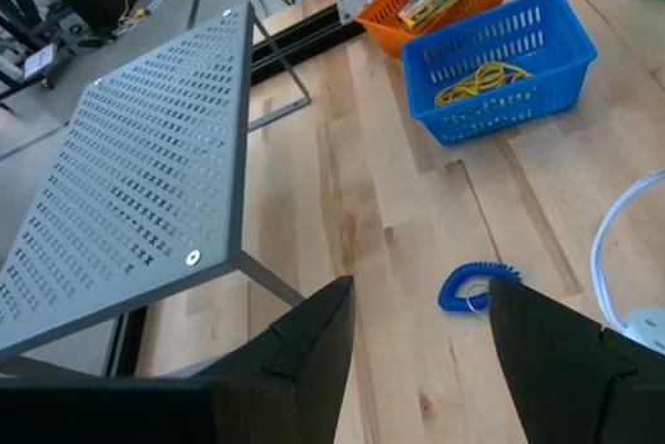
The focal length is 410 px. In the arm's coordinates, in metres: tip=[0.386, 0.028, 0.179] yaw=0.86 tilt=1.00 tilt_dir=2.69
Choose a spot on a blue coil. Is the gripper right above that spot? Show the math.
Blue coil: at (475, 287)
Spot straight below the gripper: (520, 412)
Gap right in the image ≈ -0.018 m
Gap up in the image ≈ 0.088 m
Image right, in the arm's axes = (cos(yaw), sin(yaw)) = (cos(0.86), sin(0.86)) = (0.652, 0.758)
Image up, in the arm's axes = (-sin(yaw), cos(yaw)) = (-0.758, 0.652)
Move = gap right × image right + gap up × image up = -0.018 × (0.652, 0.758) + 0.088 × (-0.758, 0.652) = (-0.078, 0.044) m
Goal = tip + move = (0.386, 0.028) + (-0.078, 0.044) = (0.308, 0.072) m
Distance to move = √((-0.078)² + 0.044²) = 0.090 m
Lined up (within 0.02 m)? 0.090 ≥ 0.02, so no
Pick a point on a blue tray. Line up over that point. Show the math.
Blue tray: at (505, 63)
Spot straight below the gripper: (520, 412)
Gap right in the image ≈ 0.044 m (as if seen from straight overhead; perspective puts the point's pixel left of the landing spot)
Gap up in the image ≈ 0.314 m
Image right, in the arm's axes = (cos(yaw), sin(yaw)) = (cos(0.86), sin(0.86)) = (0.652, 0.758)
Image up, in the arm's axes = (-sin(yaw), cos(yaw)) = (-0.758, 0.652)
Move = gap right × image right + gap up × image up = 0.044 × (0.652, 0.758) + 0.314 × (-0.758, 0.652) = (-0.209, 0.238) m
Goal = tip + move = (0.386, 0.028) + (-0.209, 0.238) = (0.177, 0.266) m
Distance to move = √((-0.209)² + 0.238²) = 0.317 m
Already lined up (within 0.02 m)? 0.317 ≥ 0.02, so no
